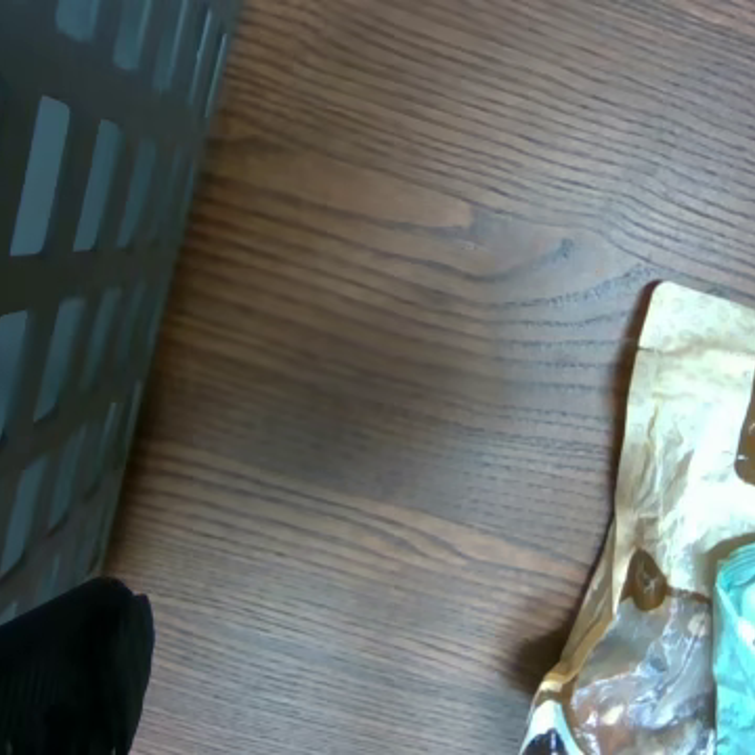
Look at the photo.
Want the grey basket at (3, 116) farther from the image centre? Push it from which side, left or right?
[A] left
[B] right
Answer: [B] right
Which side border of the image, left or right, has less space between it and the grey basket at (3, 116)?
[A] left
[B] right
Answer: [A] left
